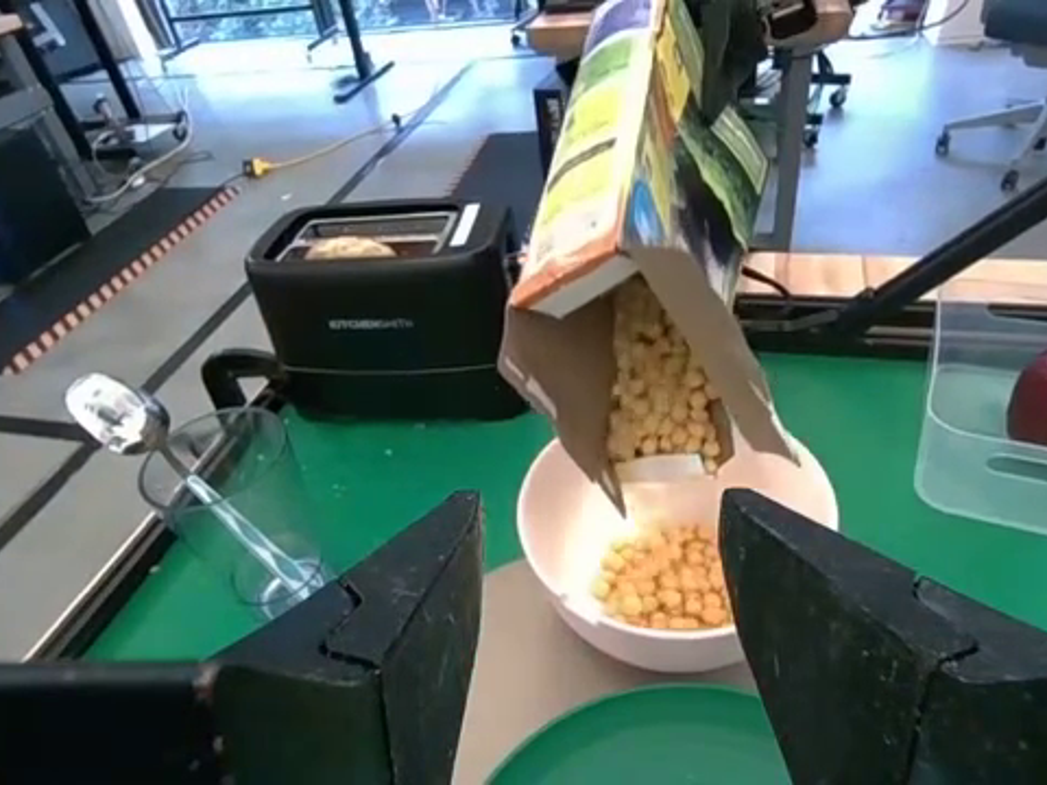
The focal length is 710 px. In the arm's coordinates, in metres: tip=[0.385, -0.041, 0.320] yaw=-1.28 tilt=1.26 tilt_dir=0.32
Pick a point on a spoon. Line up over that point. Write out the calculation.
Spoon: at (118, 408)
Spot straight below the gripper: below the picture
Error right in the picture ≈ -0.277 m
Error up in the picture ≈ 0.248 m
Picture right, in the arm's axes = (cos(yaw), sin(yaw)) = (cos(-1.28), sin(-1.28)) = (0.287, -0.958)
Picture up, in the arm's axes = (-sin(yaw), cos(yaw)) = (0.958, 0.287)
Move = error right * picture right + error up * picture up = -0.277 * (0.287, -0.958) + 0.248 * (0.958, 0.287) = (0.158, 0.337) m
Target = tip + move = (0.385, -0.041) + (0.158, 0.337) = (0.543, 0.296) m
Distance to move = sqrt(0.158^2 + 0.337^2) = 0.372 m
Lined up before moving (within 0.02 m)? 0.372 >= 0.02, so no
